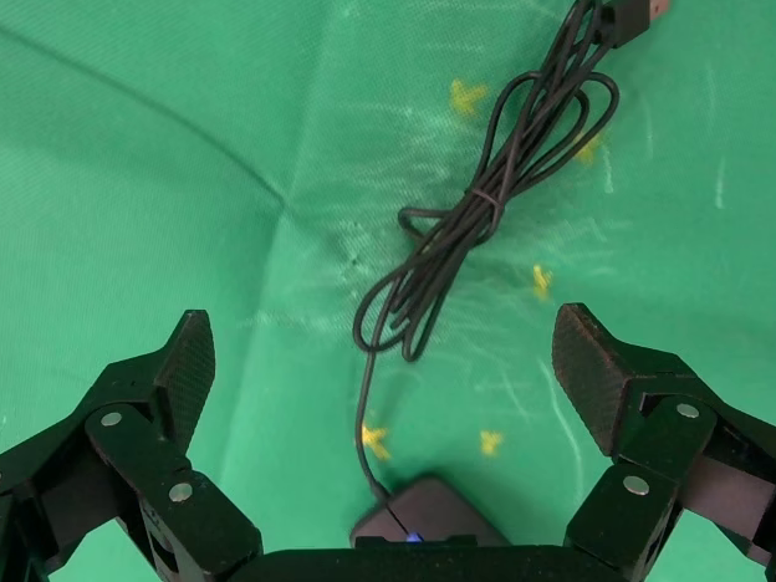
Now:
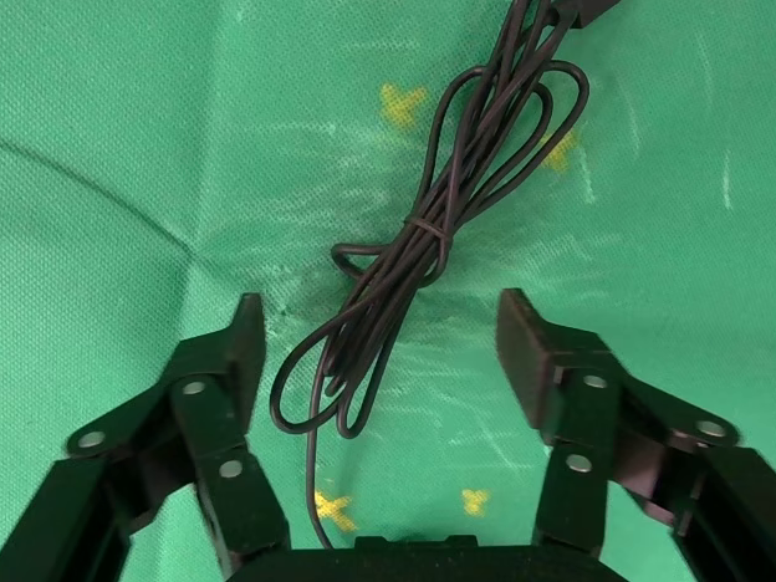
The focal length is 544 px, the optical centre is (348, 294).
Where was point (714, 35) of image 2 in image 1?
[720, 63]
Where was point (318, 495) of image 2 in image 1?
[364, 424]
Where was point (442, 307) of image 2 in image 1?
[481, 270]
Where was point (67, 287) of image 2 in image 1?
[180, 225]
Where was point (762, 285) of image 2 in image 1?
[742, 276]
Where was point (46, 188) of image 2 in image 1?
[174, 139]
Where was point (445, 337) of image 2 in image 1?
[481, 296]
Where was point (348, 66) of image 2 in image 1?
[428, 61]
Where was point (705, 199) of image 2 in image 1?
[702, 199]
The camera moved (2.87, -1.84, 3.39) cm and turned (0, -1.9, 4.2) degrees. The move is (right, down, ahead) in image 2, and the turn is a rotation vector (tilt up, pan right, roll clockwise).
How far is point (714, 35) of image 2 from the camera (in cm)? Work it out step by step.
In image 1: (720, 63)
Lens distortion: small
Corrected for the turn = (720, 63) rotated by (0, 1.9, -4.2) degrees = (729, 30)
Shift in x = 729 - 714 = 15 px
Pixels from centre = 729 - 348 = 381 px
Depth = (focal length * move right - pixels from centre * move ahead) / shift = (544 * 2.87 - 381 * 3.39) / 15 = (1561.28 - 1291.59) / 15 = 269.69 / 15 = 18.0 cm
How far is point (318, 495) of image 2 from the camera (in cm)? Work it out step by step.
In image 1: (364, 424)
Lens distortion: small
Corrected for the turn = (364, 424) rotated by (0, 1.9, -4.2) degrees = (392, 422)
Shift in x = 392 - 318 = 74 px
Pixels from centre = 392 - 348 = 44 px
Depth = (focal length * move right - pixels from centre * move ahead) / shift = (544 * 2.87 - 44 * 3.39) / 74 = (1561.28 - 149.16) / 74 = 1412.12 / 74 = 19.1 cm
